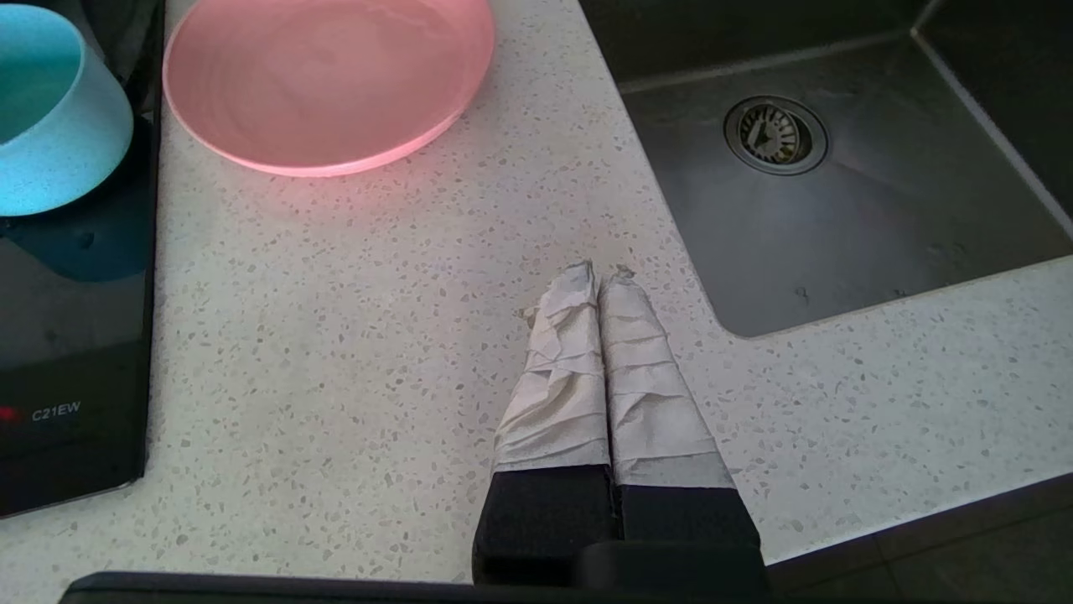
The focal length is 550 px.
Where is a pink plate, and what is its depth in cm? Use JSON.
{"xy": [327, 80], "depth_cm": 36.2}
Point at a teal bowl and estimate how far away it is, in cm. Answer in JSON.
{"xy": [50, 126], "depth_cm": 28.0}
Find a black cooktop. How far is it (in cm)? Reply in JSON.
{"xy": [76, 352], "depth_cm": 27.5}
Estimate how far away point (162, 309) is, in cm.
28.9
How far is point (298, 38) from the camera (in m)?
0.376
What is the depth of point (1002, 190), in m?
0.574
